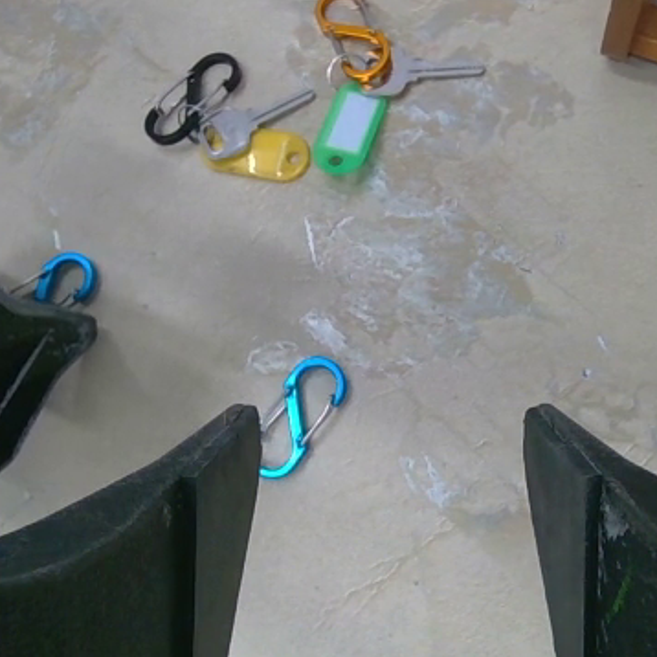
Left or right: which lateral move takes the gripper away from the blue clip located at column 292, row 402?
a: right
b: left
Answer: a
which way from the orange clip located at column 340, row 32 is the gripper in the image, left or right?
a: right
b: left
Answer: a
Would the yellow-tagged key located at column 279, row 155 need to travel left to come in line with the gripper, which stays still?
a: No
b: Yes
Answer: a
